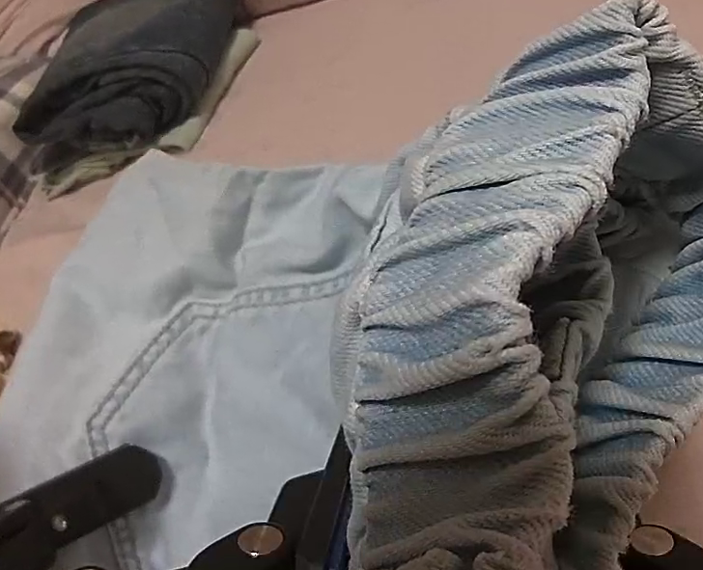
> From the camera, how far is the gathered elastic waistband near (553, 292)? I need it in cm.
8.9 cm.
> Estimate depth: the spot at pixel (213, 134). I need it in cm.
53.2 cm.
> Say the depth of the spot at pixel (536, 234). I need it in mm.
69 mm.
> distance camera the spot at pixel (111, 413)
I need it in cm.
17.9 cm.
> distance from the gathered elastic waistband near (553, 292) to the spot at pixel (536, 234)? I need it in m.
0.023 m.
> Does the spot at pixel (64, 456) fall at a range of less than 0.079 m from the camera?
No.
